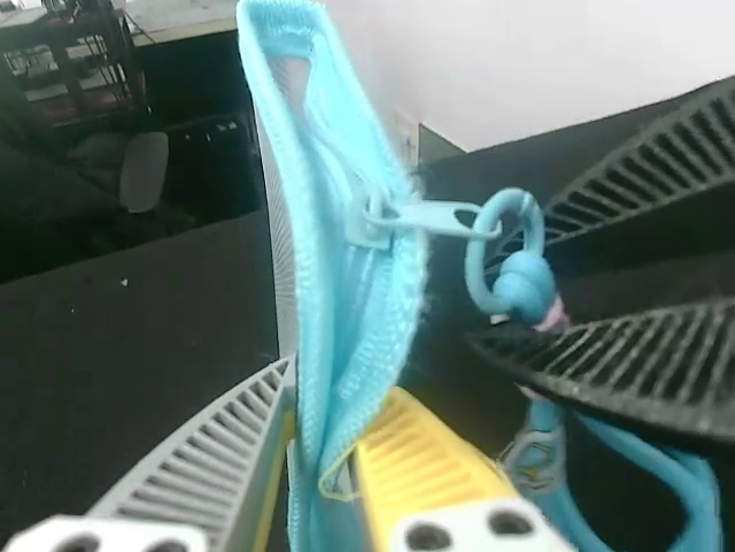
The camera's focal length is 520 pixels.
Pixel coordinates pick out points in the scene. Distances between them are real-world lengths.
The segment joining the spot at (330, 526) and the spot at (703, 426) has a length of three inches.
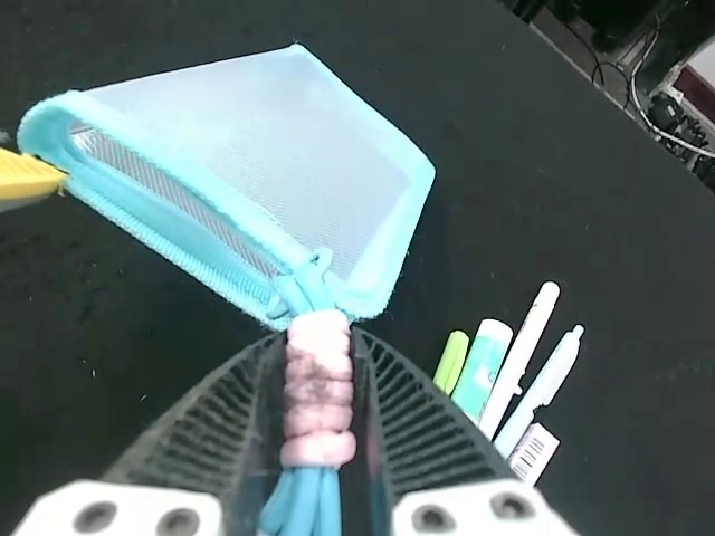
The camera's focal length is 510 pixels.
The segment joining the spot at (645, 277) and the spot at (568, 507) has a length of seven inches.
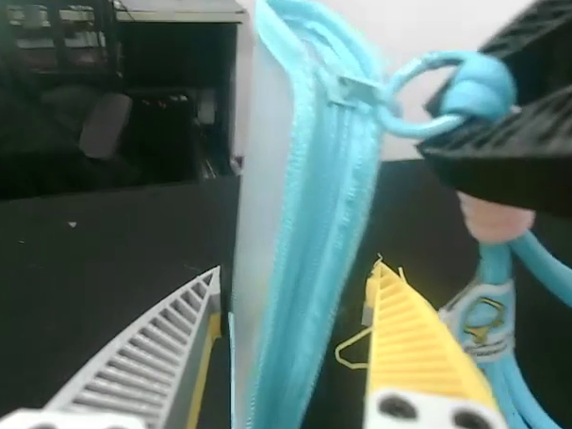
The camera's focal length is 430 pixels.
The segment joining the spot at (79, 276) and the spot at (543, 366) has a length of fourteen inches.
